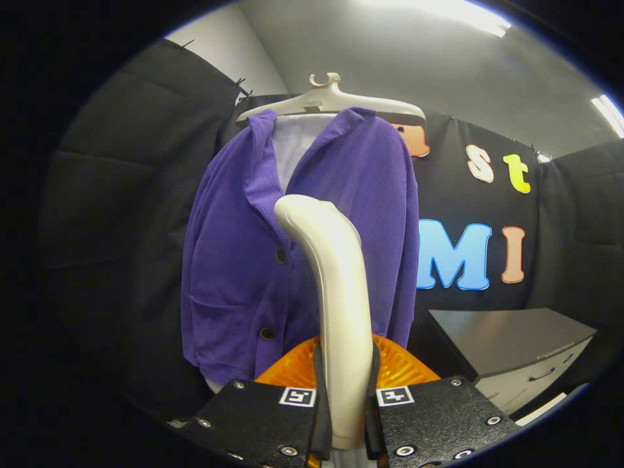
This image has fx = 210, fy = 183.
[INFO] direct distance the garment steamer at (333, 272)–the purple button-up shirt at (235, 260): 21.8 cm
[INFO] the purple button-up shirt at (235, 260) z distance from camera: 29.6 cm
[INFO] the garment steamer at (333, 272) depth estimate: 11.8 cm
